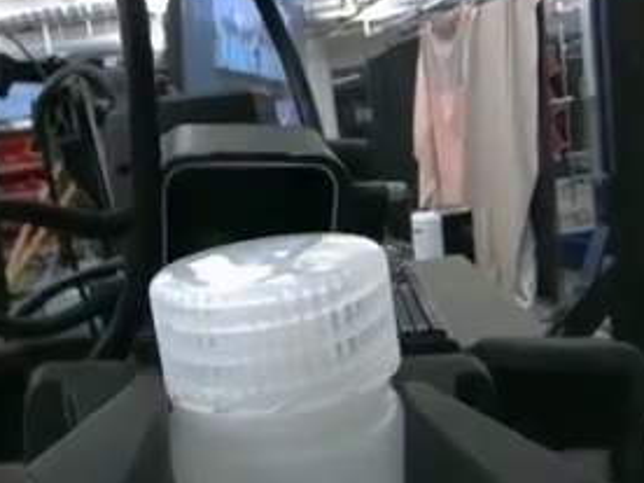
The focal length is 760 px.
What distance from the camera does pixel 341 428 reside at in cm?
9.0

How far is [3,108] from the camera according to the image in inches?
40.05

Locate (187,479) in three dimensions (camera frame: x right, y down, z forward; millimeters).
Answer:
(-17, 30, 92)

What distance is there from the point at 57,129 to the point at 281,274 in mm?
406

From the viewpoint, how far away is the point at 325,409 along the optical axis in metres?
0.09

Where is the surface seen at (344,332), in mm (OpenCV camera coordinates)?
(2, 11, 90)

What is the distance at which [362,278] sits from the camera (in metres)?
0.09

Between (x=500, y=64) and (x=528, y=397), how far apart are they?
4247 millimetres

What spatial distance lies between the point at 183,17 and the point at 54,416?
2.472ft

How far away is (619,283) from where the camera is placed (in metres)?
0.57

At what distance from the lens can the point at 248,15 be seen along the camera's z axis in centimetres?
106.8

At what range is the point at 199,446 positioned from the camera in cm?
9.0

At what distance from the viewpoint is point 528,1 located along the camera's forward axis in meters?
3.98

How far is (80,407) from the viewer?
0.14 m

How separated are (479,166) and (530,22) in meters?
0.82

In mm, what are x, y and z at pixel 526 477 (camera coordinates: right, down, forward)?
(20, 23, 77)
